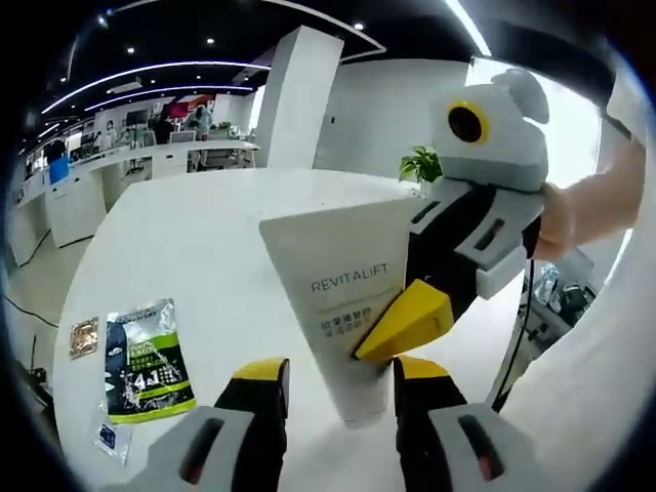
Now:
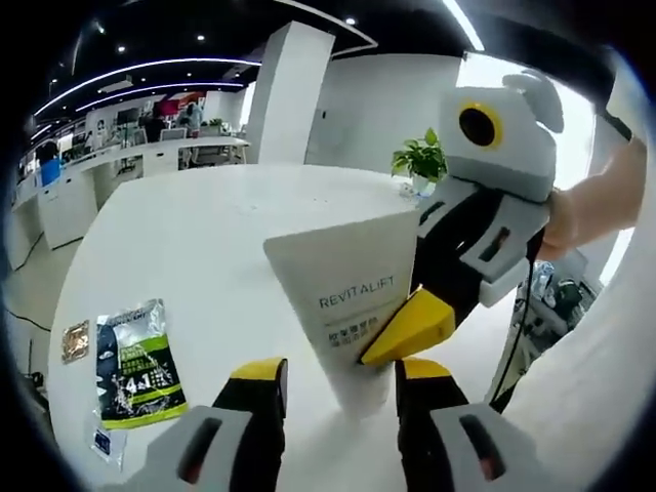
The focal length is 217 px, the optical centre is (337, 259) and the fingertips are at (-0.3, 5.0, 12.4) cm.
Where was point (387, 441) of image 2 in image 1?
[387, 444]
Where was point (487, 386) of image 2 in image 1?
[487, 391]
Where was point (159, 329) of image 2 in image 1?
[169, 327]
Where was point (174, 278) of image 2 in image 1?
[184, 278]
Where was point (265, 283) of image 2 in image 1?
[271, 286]
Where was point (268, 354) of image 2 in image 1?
[270, 355]
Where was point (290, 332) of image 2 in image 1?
[294, 335]
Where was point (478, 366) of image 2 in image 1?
[479, 371]
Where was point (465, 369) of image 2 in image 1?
[467, 375]
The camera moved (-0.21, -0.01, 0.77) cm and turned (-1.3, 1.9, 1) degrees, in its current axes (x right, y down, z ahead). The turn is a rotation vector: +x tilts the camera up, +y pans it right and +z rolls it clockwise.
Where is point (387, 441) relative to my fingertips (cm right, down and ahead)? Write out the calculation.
In image 1: (387, 444)
Lens distortion: too large to triangulate
Depth ≈ 14.6 cm
Right of the camera ≈ 4.7 cm
Down from the camera ≈ 17.0 cm
Offset = (right, down, depth) - fingertips = (4.7, 17.0, 14.6) - (-0.3, 5.0, 12.4) = (5.0, 12.0, 2.2) cm
Is that point where the fingertips would close? no
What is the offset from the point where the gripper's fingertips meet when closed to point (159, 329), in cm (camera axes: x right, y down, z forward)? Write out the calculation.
In image 1: (169, 327)
Lens distortion: too large to triangulate
Depth ≈ 17.8 cm
Right of the camera ≈ -20.7 cm
Down from the camera ≈ 8.1 cm
Offset = (right, down, depth) - fingertips = (-20.7, 8.1, 17.8) - (-0.3, 5.0, 12.4) = (-20.4, 3.1, 5.4) cm
Is that point where the fingertips would close? no
